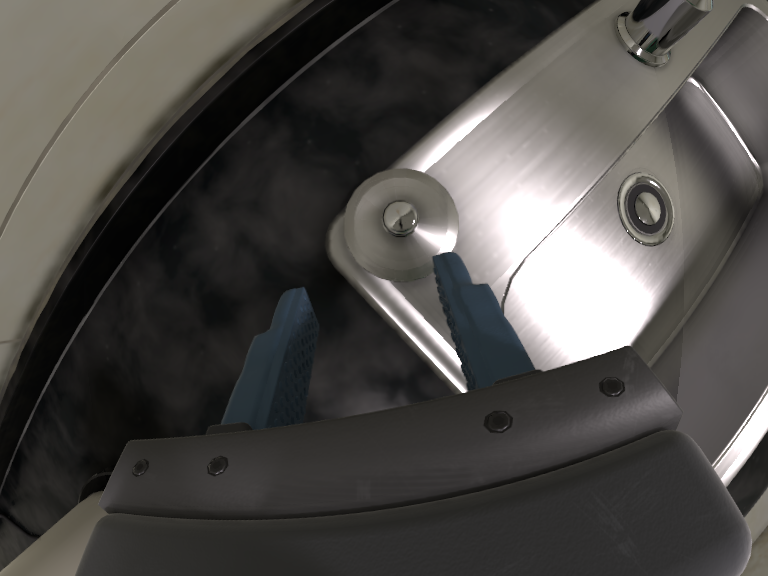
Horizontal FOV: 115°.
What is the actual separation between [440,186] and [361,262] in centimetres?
6.4

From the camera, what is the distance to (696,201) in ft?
1.224

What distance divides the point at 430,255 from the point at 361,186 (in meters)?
0.057

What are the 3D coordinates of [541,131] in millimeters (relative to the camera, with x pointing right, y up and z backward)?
(102, 101, -218)

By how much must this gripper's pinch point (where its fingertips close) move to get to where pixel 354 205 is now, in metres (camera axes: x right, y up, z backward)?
(-0.013, 0.050, -0.066)

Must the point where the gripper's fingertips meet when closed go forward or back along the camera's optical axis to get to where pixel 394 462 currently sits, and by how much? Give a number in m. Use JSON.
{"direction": "back", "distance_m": 0.098}

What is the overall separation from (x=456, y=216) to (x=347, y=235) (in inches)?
2.53

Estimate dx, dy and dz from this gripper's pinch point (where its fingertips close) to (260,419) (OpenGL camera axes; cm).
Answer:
(-2.7, -3.1, 6.4)

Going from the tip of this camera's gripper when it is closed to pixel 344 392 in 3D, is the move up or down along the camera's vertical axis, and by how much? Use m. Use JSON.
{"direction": "down", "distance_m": 0.063}

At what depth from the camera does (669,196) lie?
0.374 m

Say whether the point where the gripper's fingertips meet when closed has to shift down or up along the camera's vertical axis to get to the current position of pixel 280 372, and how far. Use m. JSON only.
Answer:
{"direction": "down", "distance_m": 0.022}

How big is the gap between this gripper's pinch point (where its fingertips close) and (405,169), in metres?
0.099

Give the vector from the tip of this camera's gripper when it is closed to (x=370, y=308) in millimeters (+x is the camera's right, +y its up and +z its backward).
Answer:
(-4, -10, -75)

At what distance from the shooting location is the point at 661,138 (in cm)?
37.6

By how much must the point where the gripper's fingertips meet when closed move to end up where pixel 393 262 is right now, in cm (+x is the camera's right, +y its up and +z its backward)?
(1.0, 1.6, -6.4)

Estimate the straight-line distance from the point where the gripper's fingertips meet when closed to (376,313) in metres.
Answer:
0.076

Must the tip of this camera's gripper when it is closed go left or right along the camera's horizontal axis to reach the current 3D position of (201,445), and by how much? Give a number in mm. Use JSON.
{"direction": "left", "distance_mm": 32}

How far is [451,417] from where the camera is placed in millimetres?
60

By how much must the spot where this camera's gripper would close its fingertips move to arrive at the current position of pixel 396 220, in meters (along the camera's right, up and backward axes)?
(0.011, 0.037, -0.044)

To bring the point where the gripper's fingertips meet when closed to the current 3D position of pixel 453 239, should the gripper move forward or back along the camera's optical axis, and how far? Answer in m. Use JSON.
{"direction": "forward", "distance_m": 0.064}
